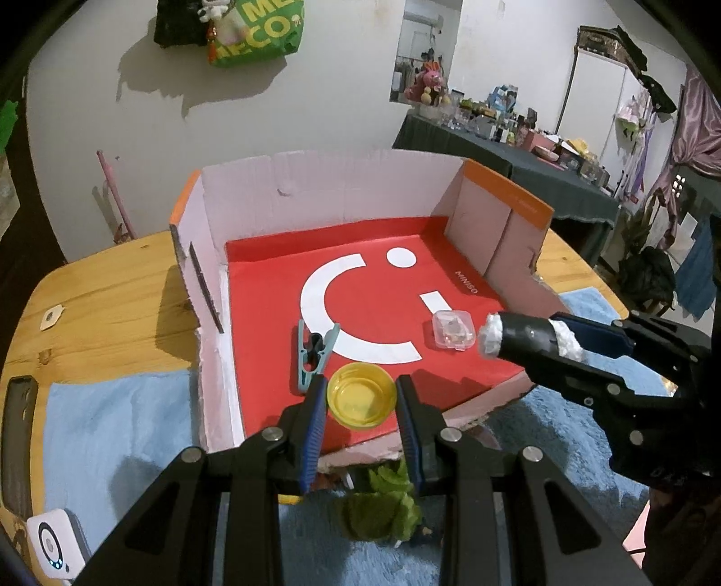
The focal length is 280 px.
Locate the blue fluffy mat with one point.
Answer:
(126, 423)

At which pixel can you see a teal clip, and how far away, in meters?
(313, 356), 0.191 meters

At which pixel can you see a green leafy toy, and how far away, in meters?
[383,505], 0.109 meters

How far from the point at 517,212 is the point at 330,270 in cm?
19.5

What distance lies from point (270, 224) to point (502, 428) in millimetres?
271

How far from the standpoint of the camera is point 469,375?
0.200m

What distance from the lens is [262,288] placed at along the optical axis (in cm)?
24.3

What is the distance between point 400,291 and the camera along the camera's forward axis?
0.849 feet

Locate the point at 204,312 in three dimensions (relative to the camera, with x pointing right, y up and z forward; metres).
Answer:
(-0.110, -0.001, 0.174)

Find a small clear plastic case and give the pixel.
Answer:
[453,330]

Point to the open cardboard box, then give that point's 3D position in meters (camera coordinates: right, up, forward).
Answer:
(324, 189), at (-0.034, 0.117, 0.246)

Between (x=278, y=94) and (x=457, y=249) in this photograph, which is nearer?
(x=457, y=249)

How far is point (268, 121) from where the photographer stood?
901mm

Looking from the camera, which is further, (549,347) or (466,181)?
(466,181)

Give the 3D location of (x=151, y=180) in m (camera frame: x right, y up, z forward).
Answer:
(-0.907, 0.568, 0.840)

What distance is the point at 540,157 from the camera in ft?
3.325

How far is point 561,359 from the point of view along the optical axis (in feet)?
0.330

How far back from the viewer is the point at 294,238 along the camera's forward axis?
0.268 meters

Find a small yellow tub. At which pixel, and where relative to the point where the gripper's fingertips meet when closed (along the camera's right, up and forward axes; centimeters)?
(361, 400), offset (0.1, -0.5, -1.3)

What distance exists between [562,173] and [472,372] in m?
1.230

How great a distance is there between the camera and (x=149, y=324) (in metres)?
0.208

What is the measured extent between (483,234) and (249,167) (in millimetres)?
246

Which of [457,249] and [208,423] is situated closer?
[208,423]
